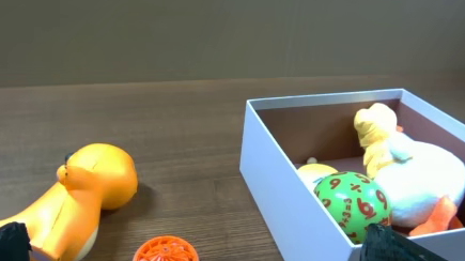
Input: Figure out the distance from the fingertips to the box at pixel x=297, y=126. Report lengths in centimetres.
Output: Something like 31.5 centimetres.
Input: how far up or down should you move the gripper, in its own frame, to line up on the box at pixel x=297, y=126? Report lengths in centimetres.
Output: The gripper's vertical error to the box at pixel x=297, y=126, expressed in its own frame, is 10.8 centimetres down.
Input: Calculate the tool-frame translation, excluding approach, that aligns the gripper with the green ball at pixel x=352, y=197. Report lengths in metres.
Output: Go 0.125 metres to the right and 0.109 metres down.
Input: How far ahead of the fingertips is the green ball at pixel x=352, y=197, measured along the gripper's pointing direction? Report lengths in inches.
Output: About 6.0 inches along the axis.
